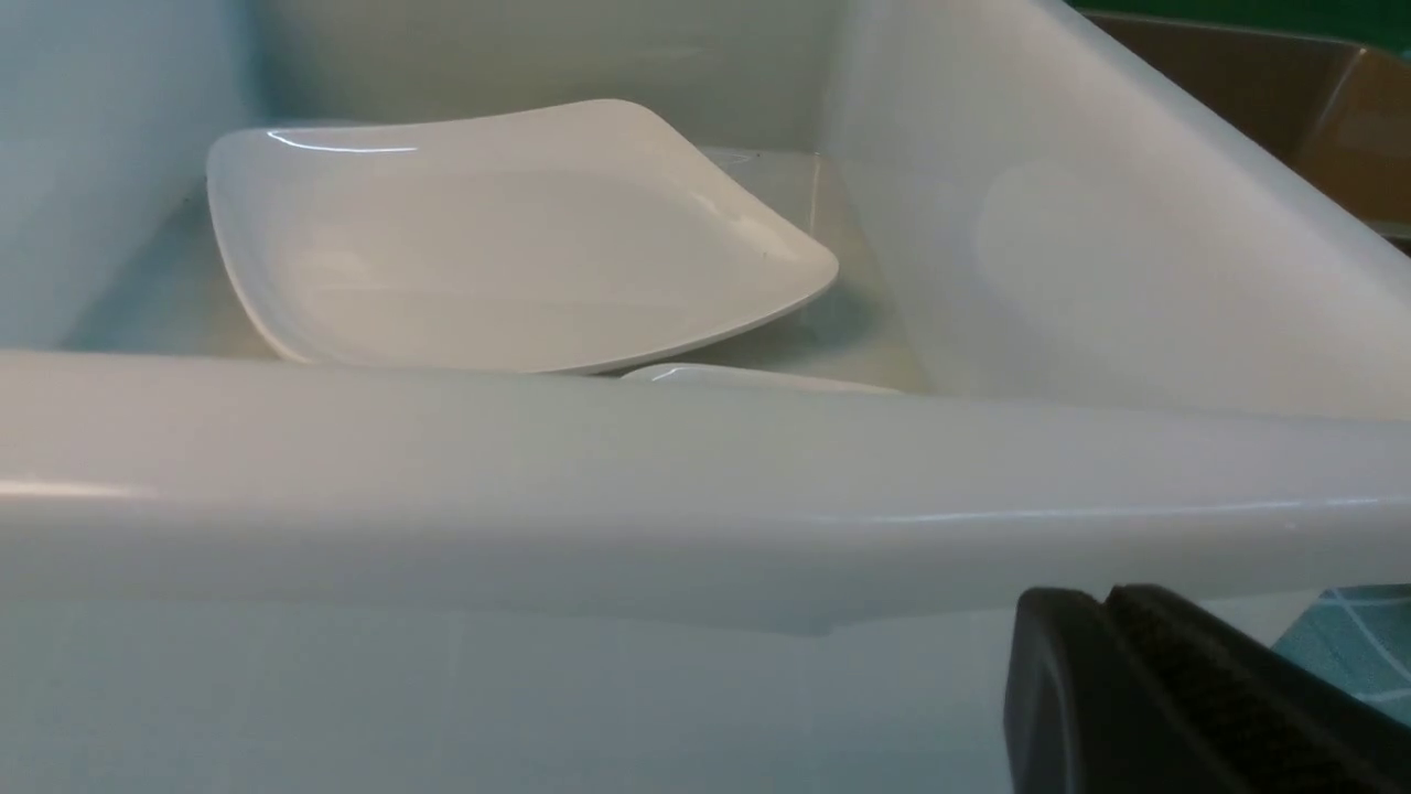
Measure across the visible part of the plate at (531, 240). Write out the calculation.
True size ≈ 25.1 cm
Edge pixels: (227, 267), (784, 220)
Apparent size = sqrt((784 - 227)^2 + (267 - 220)^2) = 559 px
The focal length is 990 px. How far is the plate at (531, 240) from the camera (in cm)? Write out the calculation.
Distance from the camera = focal length * true size / apparent size = 990 * 25.1 / 559 = 44.5 cm
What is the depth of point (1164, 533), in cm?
13.3
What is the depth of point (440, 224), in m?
0.470
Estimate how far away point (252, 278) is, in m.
0.409
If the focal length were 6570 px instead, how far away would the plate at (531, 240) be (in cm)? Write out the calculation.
Distance from the camera = focal length * true size / apparent size = 6570 * 25.1 / 559 = 295.0 cm
